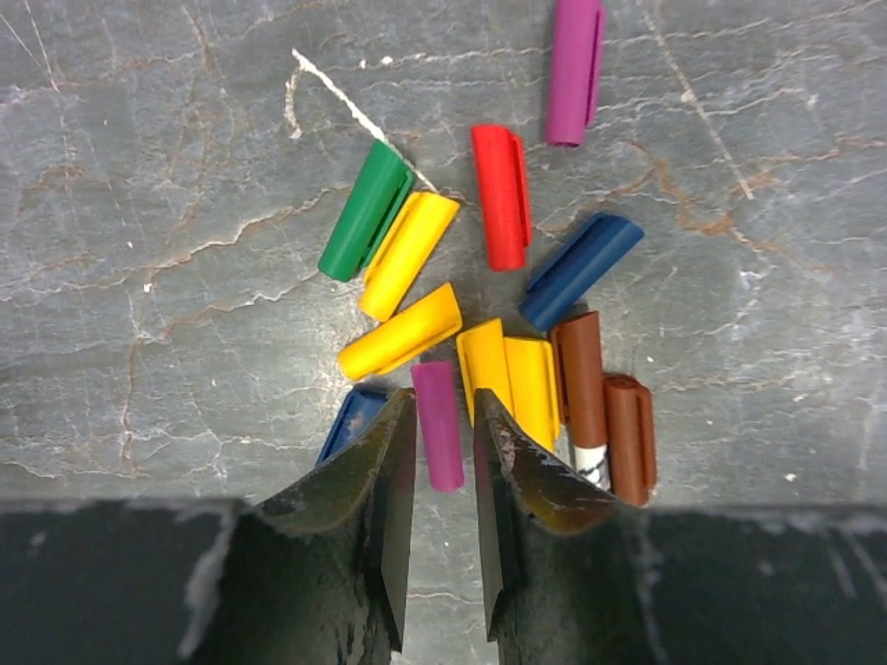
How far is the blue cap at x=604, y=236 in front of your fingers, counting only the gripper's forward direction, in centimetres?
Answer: About 4.0 centimetres.
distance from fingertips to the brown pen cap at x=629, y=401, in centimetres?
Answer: Estimated at 5.8 centimetres.
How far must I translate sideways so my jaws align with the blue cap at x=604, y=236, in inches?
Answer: 1.8 inches right to line up with the blue cap at x=604, y=236.
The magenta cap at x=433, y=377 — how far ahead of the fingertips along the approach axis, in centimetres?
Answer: Approximately 1.3 centimetres.
